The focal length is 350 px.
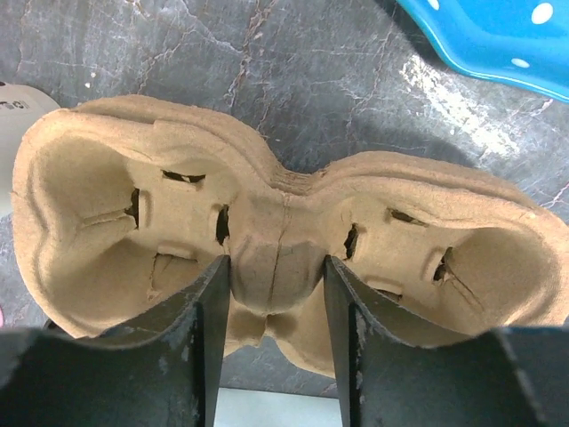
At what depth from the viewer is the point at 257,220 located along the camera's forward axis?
0.130 meters

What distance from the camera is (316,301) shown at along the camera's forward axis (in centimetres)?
15.4

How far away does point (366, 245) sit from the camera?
165 mm

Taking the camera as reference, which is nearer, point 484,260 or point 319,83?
point 484,260

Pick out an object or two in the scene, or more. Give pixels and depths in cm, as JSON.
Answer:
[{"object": "blue dotted plate", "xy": [498, 36], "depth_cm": 13.8}, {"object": "brown cardboard cup carrier", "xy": [116, 231], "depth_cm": 16.5}]

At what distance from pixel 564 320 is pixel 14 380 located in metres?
0.158

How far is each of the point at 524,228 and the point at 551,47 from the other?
0.077 m

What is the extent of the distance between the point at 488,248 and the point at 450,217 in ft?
0.132

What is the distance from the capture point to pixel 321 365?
14.9 cm

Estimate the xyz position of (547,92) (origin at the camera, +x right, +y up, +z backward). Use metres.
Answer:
(0.101, 0.047, -0.132)

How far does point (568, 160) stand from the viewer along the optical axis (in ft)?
0.532

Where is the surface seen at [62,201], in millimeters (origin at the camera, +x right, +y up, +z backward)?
(-86, 5, -134)

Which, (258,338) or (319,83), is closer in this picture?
(258,338)

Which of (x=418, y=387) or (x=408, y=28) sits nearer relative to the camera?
(x=418, y=387)

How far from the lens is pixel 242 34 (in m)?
0.168

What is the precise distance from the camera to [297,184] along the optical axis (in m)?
0.136

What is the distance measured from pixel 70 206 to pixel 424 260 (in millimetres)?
156

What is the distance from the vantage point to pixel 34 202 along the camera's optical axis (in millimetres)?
126
